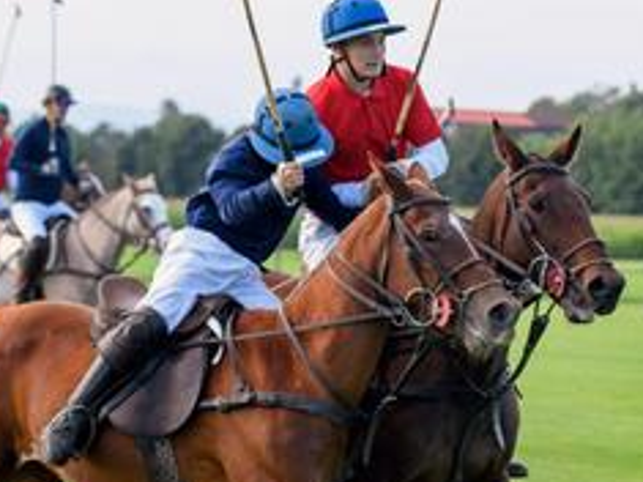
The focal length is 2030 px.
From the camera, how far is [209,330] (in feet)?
30.3

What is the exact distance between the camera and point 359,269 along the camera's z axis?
872cm

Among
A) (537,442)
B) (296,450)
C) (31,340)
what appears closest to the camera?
(296,450)

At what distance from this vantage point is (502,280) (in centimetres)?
838

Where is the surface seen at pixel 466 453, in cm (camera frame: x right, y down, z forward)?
(68, 99, 946)

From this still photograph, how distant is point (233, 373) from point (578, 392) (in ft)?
63.3

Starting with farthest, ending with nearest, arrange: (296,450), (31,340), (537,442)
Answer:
1. (537,442)
2. (31,340)
3. (296,450)

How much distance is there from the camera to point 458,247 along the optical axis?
837cm

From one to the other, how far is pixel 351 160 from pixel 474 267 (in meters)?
1.88

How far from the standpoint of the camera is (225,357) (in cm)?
901

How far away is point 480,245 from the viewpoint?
881 centimetres

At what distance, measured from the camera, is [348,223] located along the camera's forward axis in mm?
9612

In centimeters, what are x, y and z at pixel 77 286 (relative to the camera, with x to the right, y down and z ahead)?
(-264, 49, 2216)

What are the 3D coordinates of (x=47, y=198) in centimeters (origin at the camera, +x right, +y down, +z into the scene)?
(-303, -47, 2261)

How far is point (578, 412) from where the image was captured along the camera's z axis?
2491cm

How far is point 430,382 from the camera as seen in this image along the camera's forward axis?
30.7 ft

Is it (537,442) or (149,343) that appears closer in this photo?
(149,343)

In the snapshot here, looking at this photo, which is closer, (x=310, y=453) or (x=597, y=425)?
(x=310, y=453)

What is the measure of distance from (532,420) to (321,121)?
1432 centimetres

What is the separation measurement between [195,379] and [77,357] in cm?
100

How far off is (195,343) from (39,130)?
13026 mm

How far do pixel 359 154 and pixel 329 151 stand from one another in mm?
592
